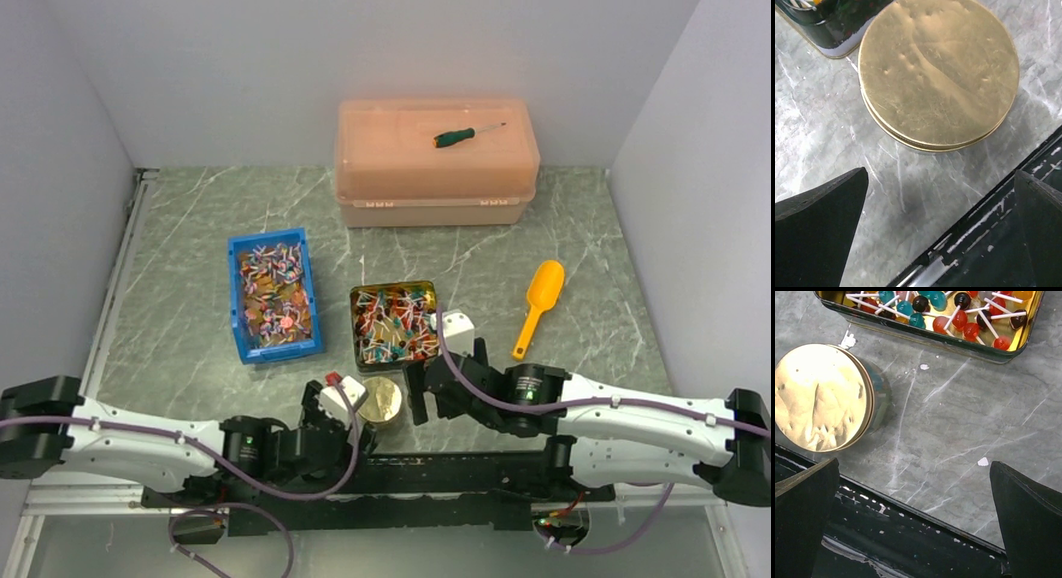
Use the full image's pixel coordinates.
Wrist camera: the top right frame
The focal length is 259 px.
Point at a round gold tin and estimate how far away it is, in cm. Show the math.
Position in the image: (939, 72)
Edges: (858, 76), (1019, 76)
Apparent size = 1019 - 858 = 161 px
Physical size ≈ 8.1 cm
Depth = focal length × physical size / apparent size = 259 × 8.1 / 161 = 13.0 cm
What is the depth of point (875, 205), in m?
0.18
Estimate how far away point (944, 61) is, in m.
0.13
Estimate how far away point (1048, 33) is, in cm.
21.4
